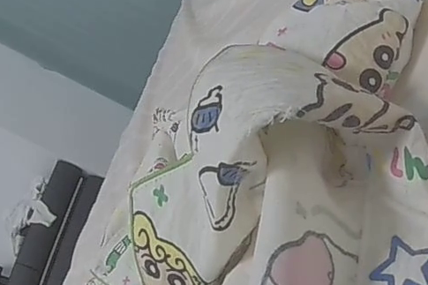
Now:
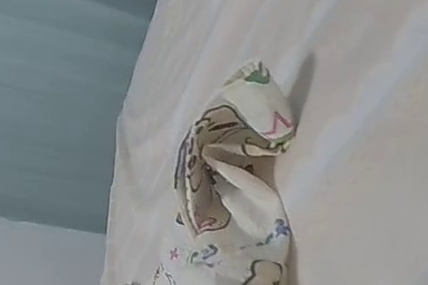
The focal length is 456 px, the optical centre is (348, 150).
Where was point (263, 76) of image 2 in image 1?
out of view
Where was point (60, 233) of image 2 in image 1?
[87, 93]
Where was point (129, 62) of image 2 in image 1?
out of view
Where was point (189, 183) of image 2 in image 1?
out of view
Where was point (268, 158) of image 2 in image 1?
out of view
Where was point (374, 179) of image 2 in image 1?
out of view
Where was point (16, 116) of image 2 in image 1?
out of view
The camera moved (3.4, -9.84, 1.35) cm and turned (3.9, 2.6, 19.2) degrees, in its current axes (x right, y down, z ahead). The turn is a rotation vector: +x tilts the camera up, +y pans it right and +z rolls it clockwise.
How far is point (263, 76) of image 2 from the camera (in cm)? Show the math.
In image 1: out of view, so can't triangulate
Estimated depth ≈ 20.1 cm
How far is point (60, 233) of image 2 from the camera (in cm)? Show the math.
In image 1: (87, 93)
Lens distortion: too large to triangulate
Estimated depth ≈ 232.0 cm
